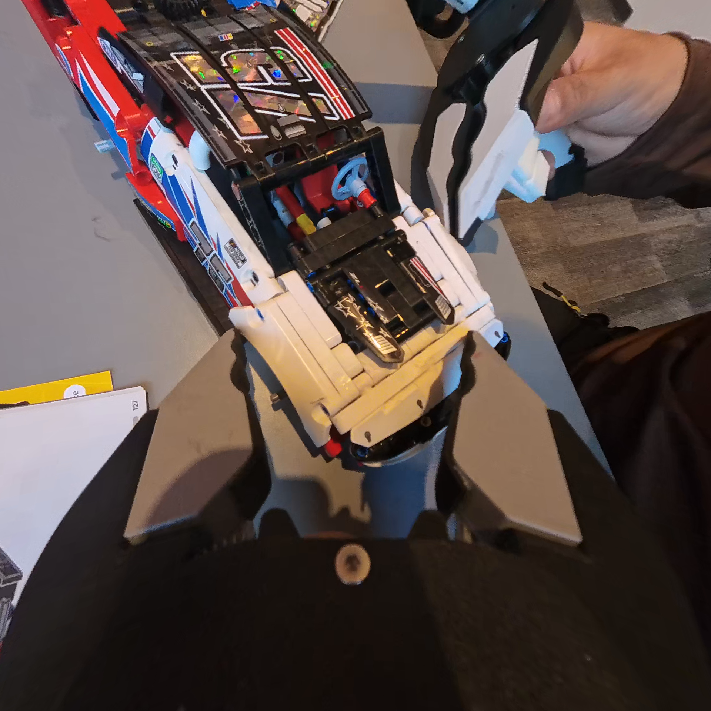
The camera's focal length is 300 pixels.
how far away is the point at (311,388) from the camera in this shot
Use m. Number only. 0.120
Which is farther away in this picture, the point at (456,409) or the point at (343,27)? point at (343,27)
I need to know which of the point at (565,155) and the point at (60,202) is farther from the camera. point at (565,155)
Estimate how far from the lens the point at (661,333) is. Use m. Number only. 0.273
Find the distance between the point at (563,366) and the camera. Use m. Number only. 0.218
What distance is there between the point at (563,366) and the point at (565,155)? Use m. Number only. 0.151
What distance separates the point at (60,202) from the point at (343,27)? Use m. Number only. 0.250
